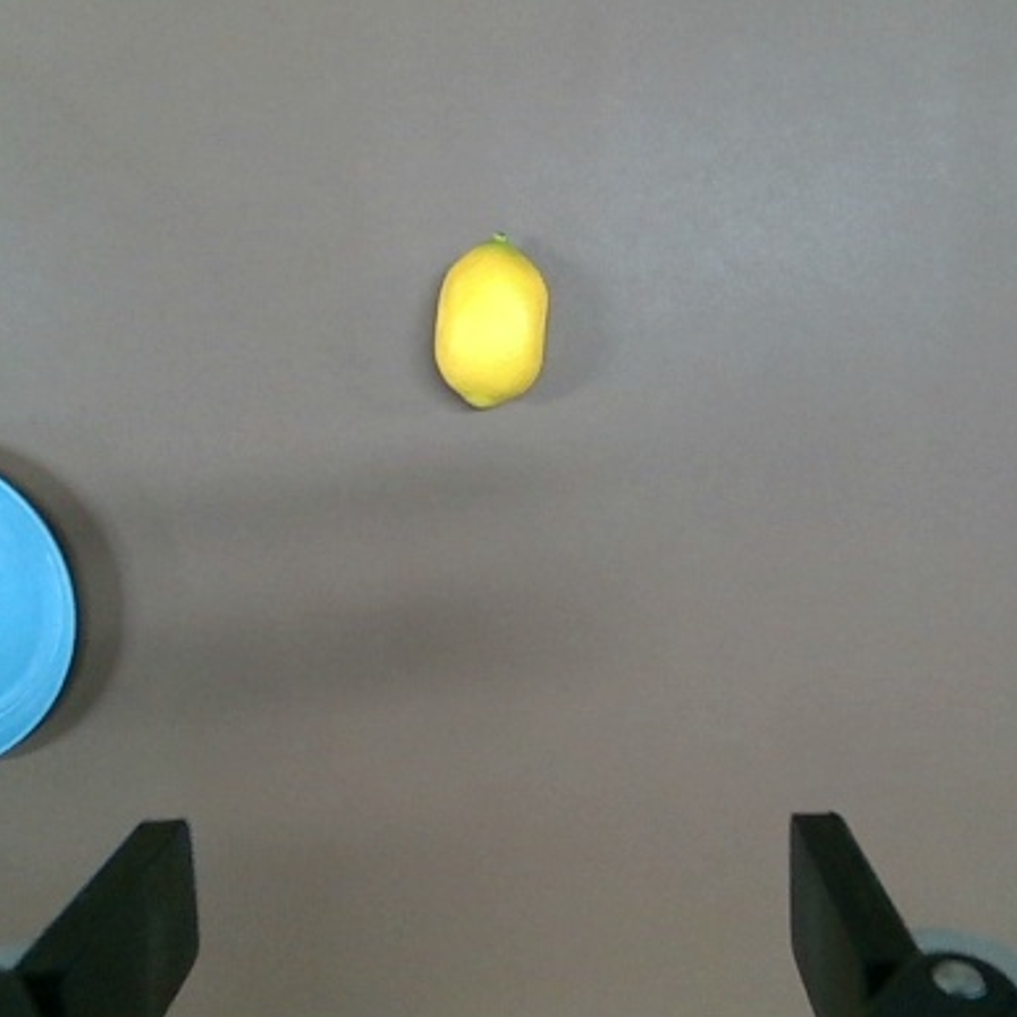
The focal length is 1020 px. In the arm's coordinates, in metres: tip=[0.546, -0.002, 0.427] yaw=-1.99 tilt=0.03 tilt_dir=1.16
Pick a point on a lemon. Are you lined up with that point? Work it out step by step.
Lemon: pixel (494, 297)
Where the gripper would land: (556, 477)
Error right in the image: about -0.030 m
Error up in the image: about 0.101 m
Image right, in the arm's axes = (cos(yaw), sin(yaw)) = (cos(-1.99), sin(-1.99)) = (-0.407, -0.913)
Image up, in the arm's axes = (-sin(yaw), cos(yaw)) = (0.913, -0.407)
Move = error right * image right + error up * image up = -0.030 * (-0.407, -0.913) + 0.101 * (0.913, -0.407) = (0.104, -0.014) m
Target = tip + move = (0.546, -0.002) + (0.104, -0.014) = (0.650, -0.016) m
Distance to move = sqrt(0.104^2 + (-0.014)^2) = 0.105 m
Lined up (within 0.02 m)? 0.105 >= 0.02, so no
